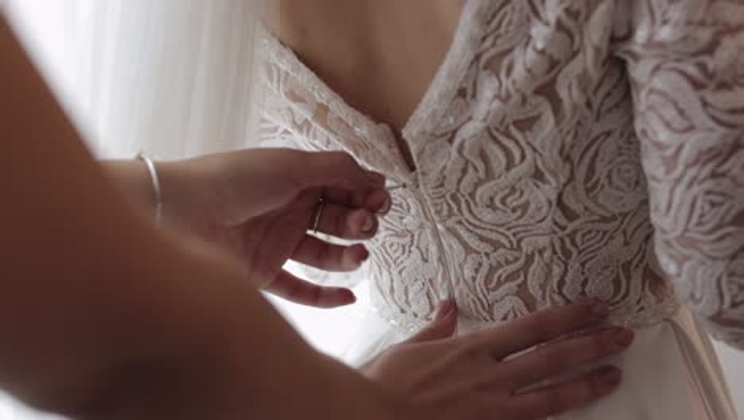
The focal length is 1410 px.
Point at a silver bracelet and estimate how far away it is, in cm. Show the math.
Location: (155, 186)
Endpoints: (147, 156), (159, 225)
Size in pixels = √((159 − 147)² + (225 − 156)²) = 70 px
Actual size ≈ 4.3 cm
Distance from the camera = focal length × actual size / size in pixels = 1410 × 4.3 / 70 = 86.6 cm
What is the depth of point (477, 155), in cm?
82.5
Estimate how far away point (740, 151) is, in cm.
73.6
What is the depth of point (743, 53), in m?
0.715
